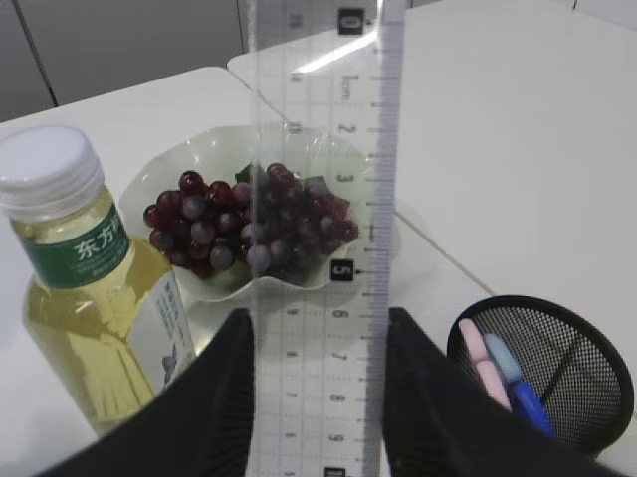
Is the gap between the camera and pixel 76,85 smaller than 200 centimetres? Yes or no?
yes
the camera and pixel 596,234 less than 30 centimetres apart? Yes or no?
no
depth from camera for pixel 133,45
Roughly 103.1 centimetres.
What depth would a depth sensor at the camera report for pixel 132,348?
Maybe 23.6 centimetres.
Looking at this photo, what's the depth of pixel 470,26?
82.4 centimetres from the camera.
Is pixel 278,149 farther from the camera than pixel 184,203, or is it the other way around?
The more distant is pixel 184,203.
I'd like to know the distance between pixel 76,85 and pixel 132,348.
Looks like 93.2 centimetres.
